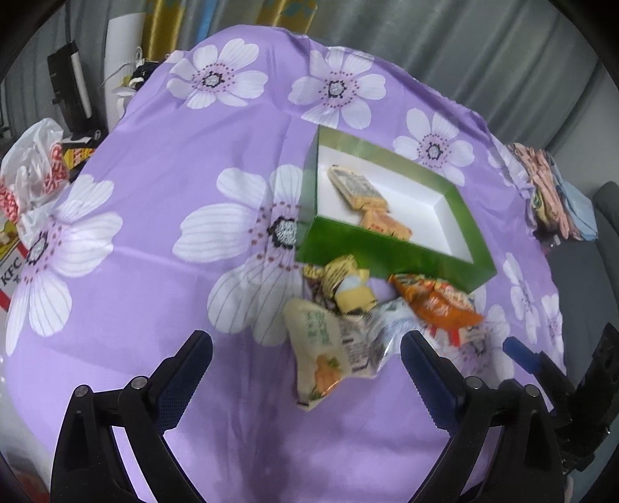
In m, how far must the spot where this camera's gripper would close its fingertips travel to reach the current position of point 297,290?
0.102

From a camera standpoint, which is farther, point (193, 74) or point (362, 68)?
point (362, 68)

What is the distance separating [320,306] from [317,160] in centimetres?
15.5

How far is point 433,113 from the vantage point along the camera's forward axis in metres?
0.465

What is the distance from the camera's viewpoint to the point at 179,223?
8.80 inches

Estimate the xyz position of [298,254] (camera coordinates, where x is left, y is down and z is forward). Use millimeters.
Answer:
(9, -10, 239)

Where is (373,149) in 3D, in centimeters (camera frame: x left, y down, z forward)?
(-10.3, -17.9, 33.0)

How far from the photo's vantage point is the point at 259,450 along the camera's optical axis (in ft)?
0.442

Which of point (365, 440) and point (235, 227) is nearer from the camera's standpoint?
point (365, 440)

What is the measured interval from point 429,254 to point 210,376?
0.233 m

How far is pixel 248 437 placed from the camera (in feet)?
0.456

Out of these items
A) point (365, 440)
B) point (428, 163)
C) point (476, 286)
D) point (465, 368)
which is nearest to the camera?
point (365, 440)

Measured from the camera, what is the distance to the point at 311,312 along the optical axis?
0.188 m

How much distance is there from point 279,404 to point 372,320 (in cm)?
10.9

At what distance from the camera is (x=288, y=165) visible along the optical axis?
33.7 cm

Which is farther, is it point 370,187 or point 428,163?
point 428,163

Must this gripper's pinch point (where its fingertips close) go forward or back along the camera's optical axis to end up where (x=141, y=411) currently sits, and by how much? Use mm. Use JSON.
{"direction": "back", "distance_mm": 83}

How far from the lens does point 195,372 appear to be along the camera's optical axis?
0.273ft

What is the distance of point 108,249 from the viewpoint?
17.7 cm

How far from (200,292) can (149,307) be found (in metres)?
0.049

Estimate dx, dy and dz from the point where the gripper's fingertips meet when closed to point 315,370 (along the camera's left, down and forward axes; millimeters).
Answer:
(-6, 43, 33)

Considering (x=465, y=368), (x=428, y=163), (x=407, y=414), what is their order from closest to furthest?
(x=407, y=414) → (x=465, y=368) → (x=428, y=163)

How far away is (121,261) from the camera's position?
17.8 cm

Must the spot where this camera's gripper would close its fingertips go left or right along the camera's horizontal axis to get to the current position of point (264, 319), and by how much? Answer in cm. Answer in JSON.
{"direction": "left", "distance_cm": 3.7}

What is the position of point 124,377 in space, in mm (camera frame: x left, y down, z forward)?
(143, 88, 130)

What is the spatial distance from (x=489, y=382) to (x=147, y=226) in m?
0.470

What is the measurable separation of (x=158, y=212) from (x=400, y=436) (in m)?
0.338
